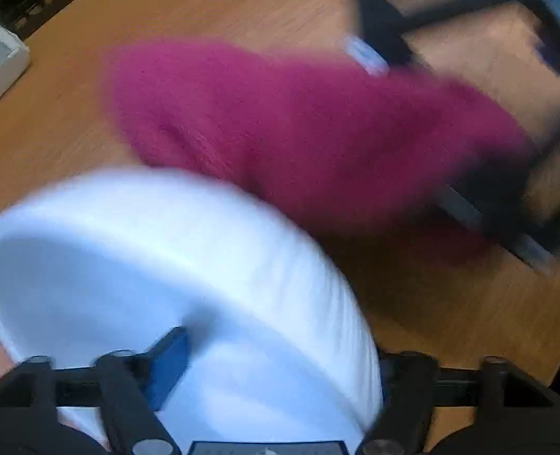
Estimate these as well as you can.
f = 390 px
- Quick one: the spot at pixel (424,392) or the spot at pixel (338,232), which is farther out from the camera?
- the spot at pixel (338,232)
- Estimate the distance between the camera and the spot at pixel (406,342). Report lengths in millimeters.
- approximately 201mm
- How far is the spot at pixel (220,27) from me, looking through this camera? Report lengths in millimeters.
- approximately 231mm
